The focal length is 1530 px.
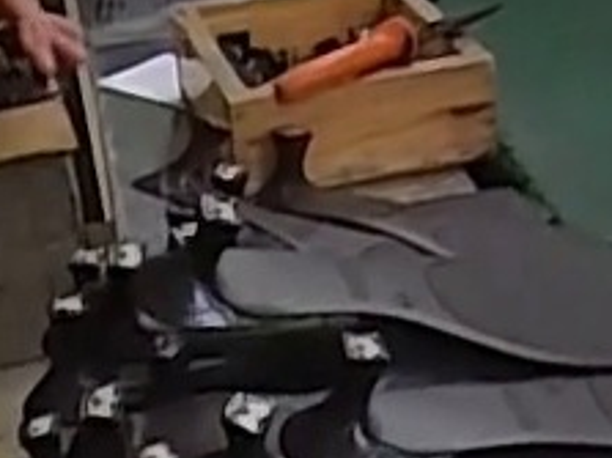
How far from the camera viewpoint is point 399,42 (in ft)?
2.799

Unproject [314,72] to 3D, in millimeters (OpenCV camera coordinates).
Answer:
(4, -84, 828)

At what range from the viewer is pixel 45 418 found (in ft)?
1.979

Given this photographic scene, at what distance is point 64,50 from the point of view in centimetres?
97.7

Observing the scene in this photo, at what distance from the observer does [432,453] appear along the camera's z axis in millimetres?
563

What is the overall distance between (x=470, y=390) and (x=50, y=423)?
0.550 ft

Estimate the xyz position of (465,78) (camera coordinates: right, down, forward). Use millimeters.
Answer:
(88, -83, 849)

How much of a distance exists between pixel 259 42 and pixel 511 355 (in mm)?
440

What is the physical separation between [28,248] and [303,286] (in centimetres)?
33.9

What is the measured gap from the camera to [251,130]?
830 millimetres

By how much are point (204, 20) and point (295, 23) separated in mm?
81

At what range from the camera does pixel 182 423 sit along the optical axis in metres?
0.598

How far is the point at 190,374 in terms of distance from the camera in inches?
24.66

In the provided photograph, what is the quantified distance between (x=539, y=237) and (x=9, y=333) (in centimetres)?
35.2

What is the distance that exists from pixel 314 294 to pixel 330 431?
0.226 ft

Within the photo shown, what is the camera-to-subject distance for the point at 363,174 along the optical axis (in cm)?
86.2

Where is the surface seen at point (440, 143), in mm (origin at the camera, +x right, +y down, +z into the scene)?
(76, -48, 862)

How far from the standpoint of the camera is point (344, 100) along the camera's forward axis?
831 millimetres
